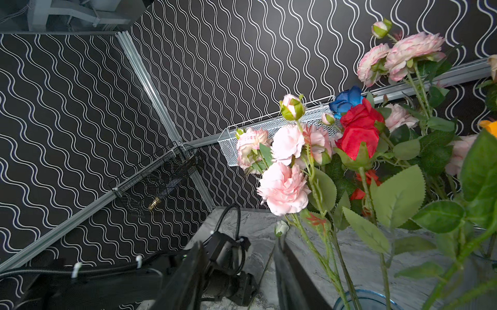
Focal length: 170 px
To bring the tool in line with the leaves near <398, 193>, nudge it right.
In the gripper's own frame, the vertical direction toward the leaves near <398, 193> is down.
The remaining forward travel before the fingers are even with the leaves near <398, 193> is 8.6 centimetres.
